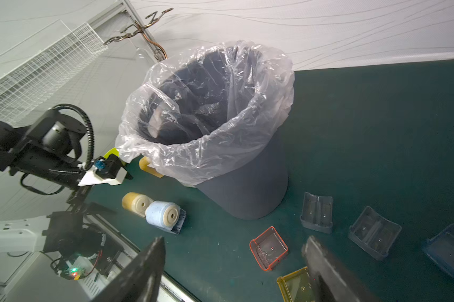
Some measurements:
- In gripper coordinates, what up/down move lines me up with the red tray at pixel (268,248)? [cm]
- 25.8 cm down.
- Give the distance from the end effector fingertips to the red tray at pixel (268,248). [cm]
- 32.6 cm.
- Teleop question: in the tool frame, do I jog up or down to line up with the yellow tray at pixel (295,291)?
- Down.
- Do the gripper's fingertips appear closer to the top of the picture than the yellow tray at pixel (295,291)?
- Yes.
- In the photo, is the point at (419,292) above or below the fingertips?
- Below.
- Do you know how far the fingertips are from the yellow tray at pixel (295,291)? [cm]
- 31.3 cm.
